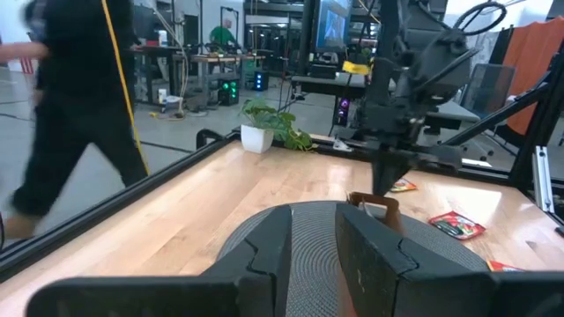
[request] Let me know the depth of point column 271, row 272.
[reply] 2.3 inches
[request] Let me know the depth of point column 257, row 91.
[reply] 185.5 inches
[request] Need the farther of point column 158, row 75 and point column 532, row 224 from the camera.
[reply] Point column 158, row 75
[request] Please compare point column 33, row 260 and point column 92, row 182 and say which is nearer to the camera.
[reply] Point column 33, row 260
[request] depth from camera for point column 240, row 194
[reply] 20.9 inches
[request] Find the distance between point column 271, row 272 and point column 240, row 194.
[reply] 18.9 inches
